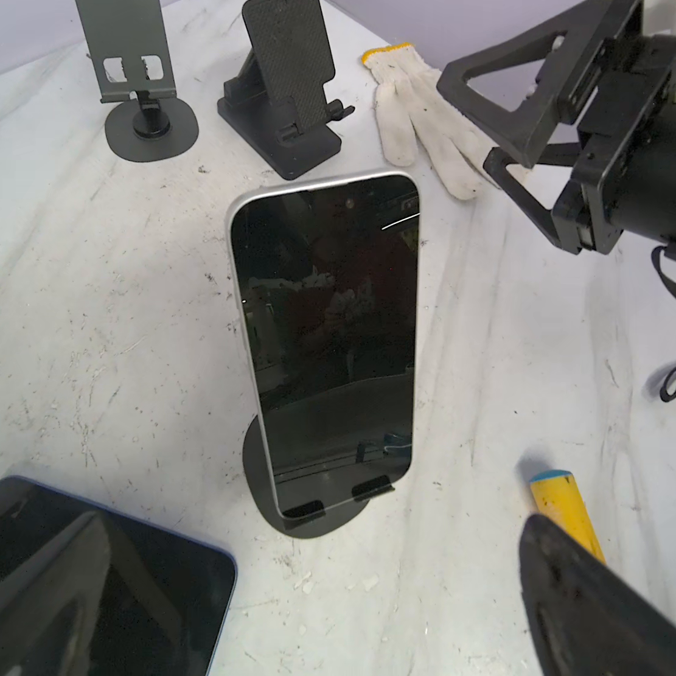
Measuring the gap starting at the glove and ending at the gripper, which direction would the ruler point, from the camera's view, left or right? Left
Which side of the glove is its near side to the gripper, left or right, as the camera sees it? Left
